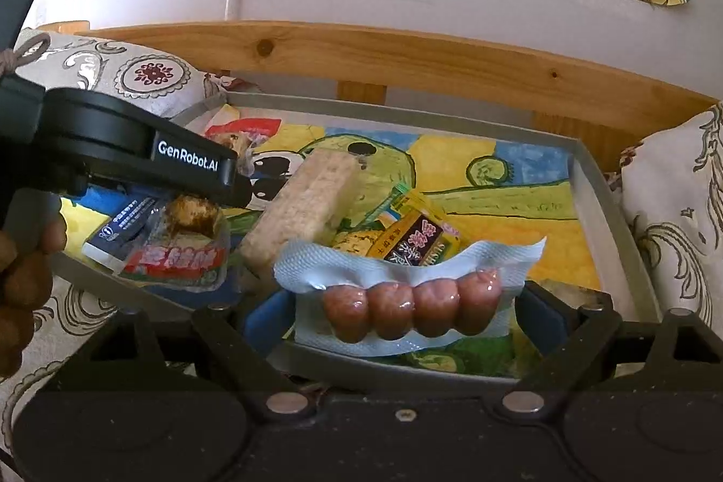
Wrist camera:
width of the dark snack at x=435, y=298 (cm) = 1.3
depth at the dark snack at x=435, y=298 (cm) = 11.6
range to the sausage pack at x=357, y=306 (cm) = 11.5
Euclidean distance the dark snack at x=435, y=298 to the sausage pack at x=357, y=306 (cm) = 2.3
